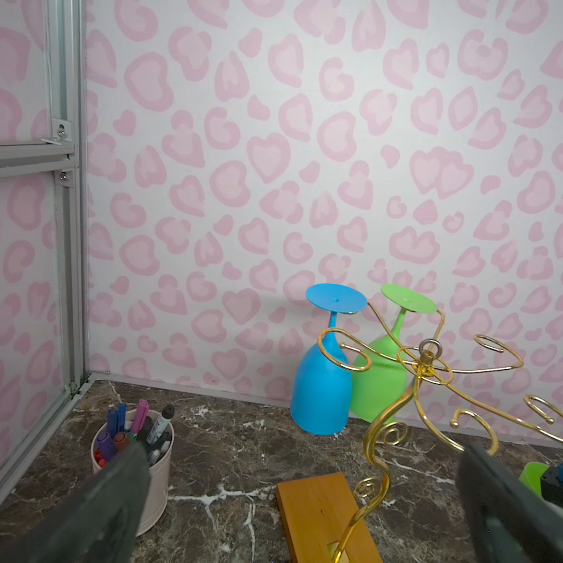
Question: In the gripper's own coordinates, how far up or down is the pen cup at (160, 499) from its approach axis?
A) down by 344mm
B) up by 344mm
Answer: A)

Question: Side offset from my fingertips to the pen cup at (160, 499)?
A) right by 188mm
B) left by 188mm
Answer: B)

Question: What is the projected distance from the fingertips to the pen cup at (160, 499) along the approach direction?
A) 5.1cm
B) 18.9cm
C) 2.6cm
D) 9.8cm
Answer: B)

